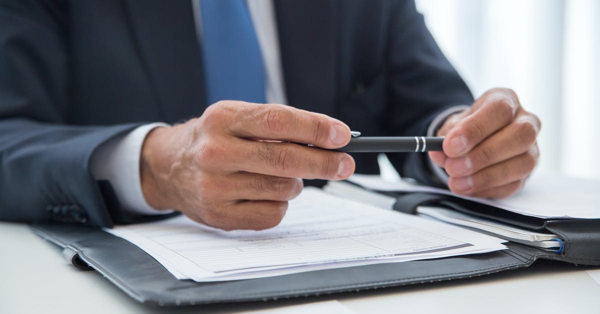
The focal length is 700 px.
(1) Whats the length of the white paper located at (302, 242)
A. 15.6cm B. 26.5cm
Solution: B.
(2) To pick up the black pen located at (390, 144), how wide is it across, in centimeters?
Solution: 1.1cm
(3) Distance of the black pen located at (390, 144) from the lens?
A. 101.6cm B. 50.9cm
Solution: B.
